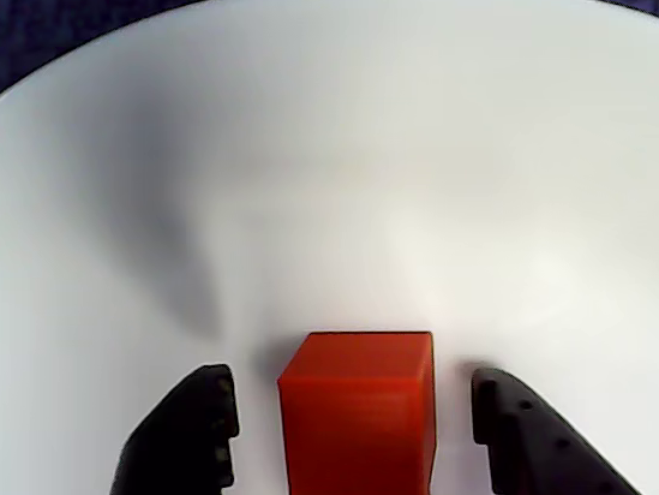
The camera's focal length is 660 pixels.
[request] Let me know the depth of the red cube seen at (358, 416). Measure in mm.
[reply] about 99 mm
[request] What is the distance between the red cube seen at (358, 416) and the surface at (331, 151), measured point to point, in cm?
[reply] about 4.1 cm
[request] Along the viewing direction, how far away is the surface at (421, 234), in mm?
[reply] about 107 mm
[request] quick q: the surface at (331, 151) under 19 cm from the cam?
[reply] yes
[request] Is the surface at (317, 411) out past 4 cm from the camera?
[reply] yes
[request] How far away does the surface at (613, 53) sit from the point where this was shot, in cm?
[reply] about 8.1 cm
